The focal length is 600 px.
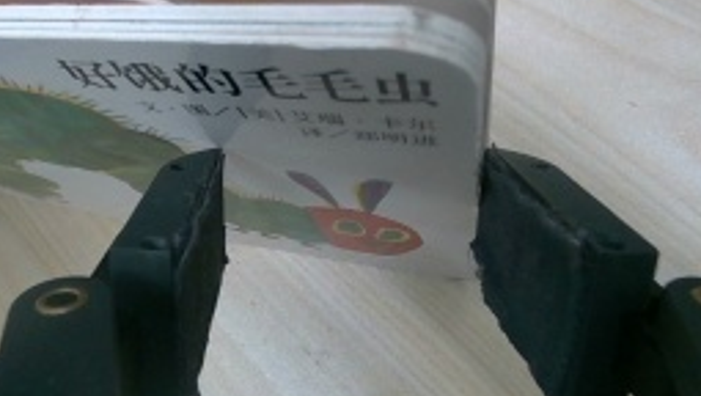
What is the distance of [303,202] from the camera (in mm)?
137

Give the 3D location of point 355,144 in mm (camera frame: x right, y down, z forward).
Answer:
(1, -8, 90)

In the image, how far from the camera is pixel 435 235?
141mm

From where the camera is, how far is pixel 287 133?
0.300ft

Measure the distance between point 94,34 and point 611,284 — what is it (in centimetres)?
7.2

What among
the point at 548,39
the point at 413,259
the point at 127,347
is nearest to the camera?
the point at 127,347

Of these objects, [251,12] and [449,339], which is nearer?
[251,12]

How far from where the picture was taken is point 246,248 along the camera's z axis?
19.6 centimetres

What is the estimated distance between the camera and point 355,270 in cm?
18.7

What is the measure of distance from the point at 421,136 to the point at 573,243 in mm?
24

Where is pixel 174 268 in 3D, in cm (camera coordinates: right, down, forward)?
(-2.1, 0.8, 6.9)

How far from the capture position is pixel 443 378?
0.175 meters

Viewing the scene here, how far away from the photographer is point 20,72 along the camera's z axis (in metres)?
0.106

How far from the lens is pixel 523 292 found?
0.089m

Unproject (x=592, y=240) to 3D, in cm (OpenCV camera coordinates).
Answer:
(2.8, 0.5, 7.4)

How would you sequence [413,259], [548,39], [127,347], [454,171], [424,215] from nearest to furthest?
[127,347]
[454,171]
[424,215]
[413,259]
[548,39]

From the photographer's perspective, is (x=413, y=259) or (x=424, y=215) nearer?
(x=424, y=215)

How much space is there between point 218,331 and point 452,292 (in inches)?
2.91

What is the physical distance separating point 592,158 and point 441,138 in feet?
0.368

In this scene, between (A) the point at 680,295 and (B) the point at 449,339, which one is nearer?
(A) the point at 680,295

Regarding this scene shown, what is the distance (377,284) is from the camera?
0.185m

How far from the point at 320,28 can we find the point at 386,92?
12mm
